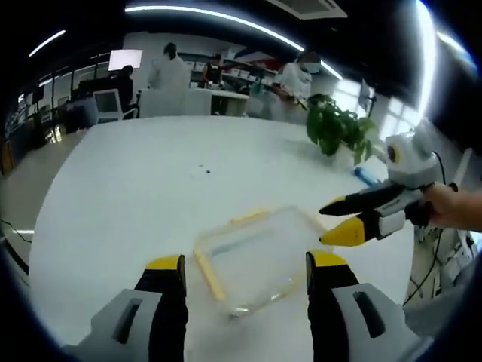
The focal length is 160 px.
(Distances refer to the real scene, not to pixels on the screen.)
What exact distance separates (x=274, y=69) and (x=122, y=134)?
18.657 feet

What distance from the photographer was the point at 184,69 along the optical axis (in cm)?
160.8

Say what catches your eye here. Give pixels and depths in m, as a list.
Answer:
- potted plant (339, 128): 0.531 m
- white table (136, 196): 0.273 m

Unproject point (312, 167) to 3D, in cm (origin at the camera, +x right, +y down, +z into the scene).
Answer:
(26.1, -5.4, 58.3)

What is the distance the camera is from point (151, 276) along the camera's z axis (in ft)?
0.218

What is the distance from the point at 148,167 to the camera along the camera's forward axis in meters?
0.360

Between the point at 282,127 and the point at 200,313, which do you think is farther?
the point at 282,127

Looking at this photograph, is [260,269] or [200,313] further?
[260,269]

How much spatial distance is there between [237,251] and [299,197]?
23.1 centimetres

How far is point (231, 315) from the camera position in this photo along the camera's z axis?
0.150 meters

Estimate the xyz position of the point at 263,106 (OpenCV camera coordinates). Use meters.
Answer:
(0.296, -1.261, 2.501)

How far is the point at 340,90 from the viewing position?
3933mm

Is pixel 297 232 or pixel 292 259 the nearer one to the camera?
pixel 292 259

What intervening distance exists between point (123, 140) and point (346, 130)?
0.863 meters

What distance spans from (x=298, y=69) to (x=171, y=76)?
148.4 centimetres

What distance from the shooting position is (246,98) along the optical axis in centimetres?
253.5

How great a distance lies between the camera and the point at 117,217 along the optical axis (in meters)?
0.218

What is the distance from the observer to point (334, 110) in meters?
0.543
